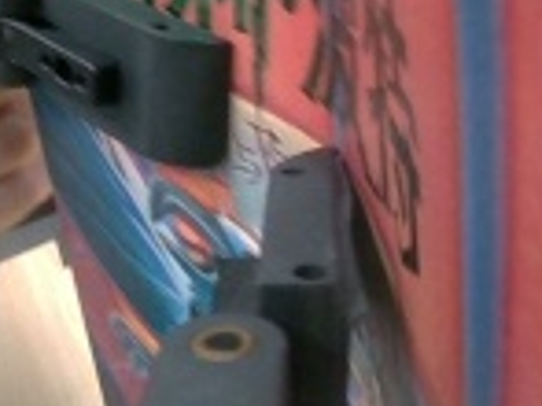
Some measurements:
<question>Could you estimate how far the point at (145, 101) is from the camera? Roughly is fine. Use a full sentence.</question>
<answer>From the lens, the point at (145, 101) is about 13 cm away.</answer>
<question>Tell me the distance between the camera and the red book near (352, 60). Roughly is fine. Use a full sentence.</question>
<answer>The red book near (352, 60) has a depth from the camera of 11 cm.</answer>
<question>how far away is the point at (223, 142) from the camera in this shot
Roughly is fine. Use a full sentence.</question>
<answer>From the viewpoint of this photo, the point at (223, 142) is 14 cm away.</answer>
<question>distance from camera to the point at (68, 396)? Roughly is fine. Use a full sentence.</question>
<answer>Looking through the camera, the point at (68, 396) is about 43 cm away.</answer>
<question>What is the distance between the camera and the point at (20, 289)? Roughly is fine. Use a full sentence.</question>
<answer>Seen from the camera, the point at (20, 289) lies at a depth of 52 cm.</answer>
<question>How far into the scene is the point at (20, 134), counting from the camera? Roughly is fine. Use a full sentence.</question>
<answer>Looking through the camera, the point at (20, 134) is about 22 cm away.</answer>
<question>Tell me: the point at (226, 79) or the point at (160, 215), which is nearer the camera? Use a full sentence.</question>
<answer>Comparing the point at (226, 79) with the point at (160, 215), the nearer to the camera is the point at (226, 79).</answer>
<question>How far off is the point at (68, 396) from the red book near (352, 60)? Roughly is fine. Use a full sentence.</question>
<answer>The segment joining the red book near (352, 60) and the point at (68, 396) has a length of 36 cm.</answer>
